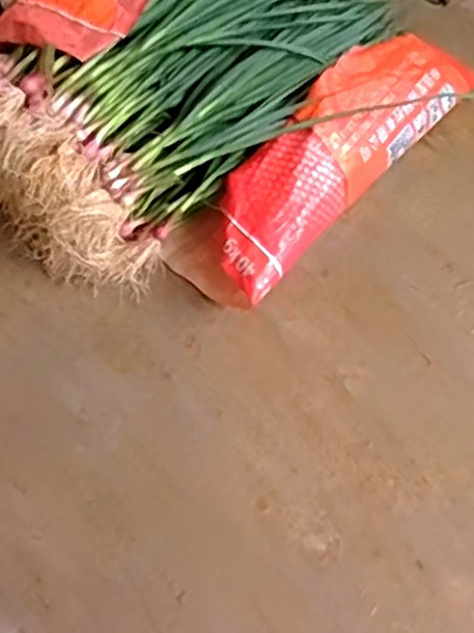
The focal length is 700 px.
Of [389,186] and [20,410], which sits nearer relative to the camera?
[20,410]

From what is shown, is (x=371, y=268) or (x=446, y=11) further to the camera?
(x=446, y=11)

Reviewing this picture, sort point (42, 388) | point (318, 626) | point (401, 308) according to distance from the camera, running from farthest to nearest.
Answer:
point (401, 308), point (42, 388), point (318, 626)

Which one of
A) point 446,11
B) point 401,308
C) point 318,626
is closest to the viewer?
point 318,626

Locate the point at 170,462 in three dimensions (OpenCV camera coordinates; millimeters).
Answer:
(-75, 162, 780)

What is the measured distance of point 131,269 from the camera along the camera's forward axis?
84.6cm

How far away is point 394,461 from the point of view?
0.803 metres

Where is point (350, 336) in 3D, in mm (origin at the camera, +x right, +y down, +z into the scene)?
(136, 24, 860)

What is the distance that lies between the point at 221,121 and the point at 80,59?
17.9cm

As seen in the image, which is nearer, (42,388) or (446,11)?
(42,388)

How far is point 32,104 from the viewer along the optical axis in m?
0.747

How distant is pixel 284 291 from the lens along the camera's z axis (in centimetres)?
87.7

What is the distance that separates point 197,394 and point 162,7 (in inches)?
18.08

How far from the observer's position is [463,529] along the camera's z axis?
2.546 feet

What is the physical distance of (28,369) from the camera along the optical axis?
81.1cm

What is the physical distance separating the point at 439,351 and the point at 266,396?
0.222 m

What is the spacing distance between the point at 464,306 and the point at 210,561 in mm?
439

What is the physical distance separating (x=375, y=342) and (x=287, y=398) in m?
0.133

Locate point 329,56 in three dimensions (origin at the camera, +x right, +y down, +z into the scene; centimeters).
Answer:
(12.1, -34.2, 90.9)

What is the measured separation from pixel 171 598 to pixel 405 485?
0.280m

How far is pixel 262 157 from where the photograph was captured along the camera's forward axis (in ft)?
2.753

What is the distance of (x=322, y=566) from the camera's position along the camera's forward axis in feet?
2.454

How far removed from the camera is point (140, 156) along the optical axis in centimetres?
78.7
